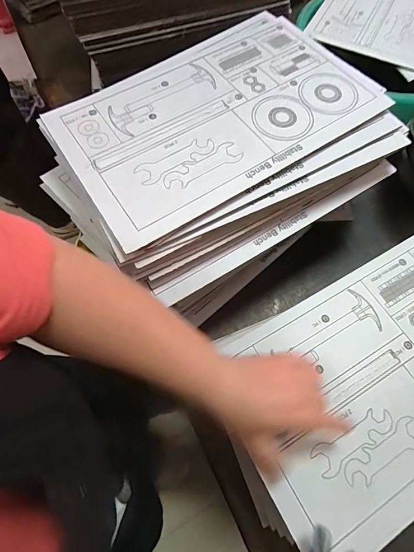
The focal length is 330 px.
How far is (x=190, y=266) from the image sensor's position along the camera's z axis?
14.79 inches

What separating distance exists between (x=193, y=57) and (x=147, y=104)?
0.111m

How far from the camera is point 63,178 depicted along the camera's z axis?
0.445 m

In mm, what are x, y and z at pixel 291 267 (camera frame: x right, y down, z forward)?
(135, -15, 520)

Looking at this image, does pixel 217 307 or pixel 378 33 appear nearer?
pixel 217 307

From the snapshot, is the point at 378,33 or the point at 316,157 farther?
the point at 378,33

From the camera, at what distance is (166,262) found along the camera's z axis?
1.181 feet

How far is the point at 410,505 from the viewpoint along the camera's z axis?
1.026ft

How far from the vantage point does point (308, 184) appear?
0.370 m

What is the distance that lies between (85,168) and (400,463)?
44.8cm

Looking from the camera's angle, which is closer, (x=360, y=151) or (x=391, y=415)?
(x=391, y=415)

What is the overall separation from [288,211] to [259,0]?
438 millimetres

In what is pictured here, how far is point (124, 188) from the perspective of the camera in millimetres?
357

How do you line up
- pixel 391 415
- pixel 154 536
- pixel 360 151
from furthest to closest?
pixel 154 536 → pixel 360 151 → pixel 391 415

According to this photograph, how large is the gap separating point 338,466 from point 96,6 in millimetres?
705

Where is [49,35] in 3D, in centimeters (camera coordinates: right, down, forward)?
(-38.0, -58.5, 81.0)

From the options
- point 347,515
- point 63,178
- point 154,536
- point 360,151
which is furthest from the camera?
point 154,536

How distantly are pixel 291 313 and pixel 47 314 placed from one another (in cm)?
26.2

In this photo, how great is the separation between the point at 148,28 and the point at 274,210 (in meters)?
0.428

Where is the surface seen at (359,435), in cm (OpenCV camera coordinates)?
(15.9, 16.4, 33.8)

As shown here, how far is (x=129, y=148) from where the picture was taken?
38.0 centimetres

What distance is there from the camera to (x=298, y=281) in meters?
0.528

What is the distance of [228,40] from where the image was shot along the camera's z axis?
18.04 inches
